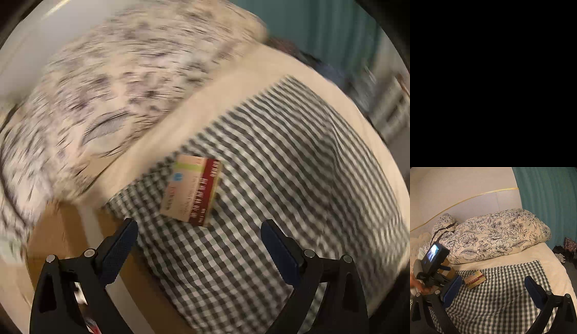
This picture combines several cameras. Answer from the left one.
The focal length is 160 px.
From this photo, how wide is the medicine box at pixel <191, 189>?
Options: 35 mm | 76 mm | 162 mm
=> 76 mm
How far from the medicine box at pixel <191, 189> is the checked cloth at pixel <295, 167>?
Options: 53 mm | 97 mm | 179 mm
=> 179 mm
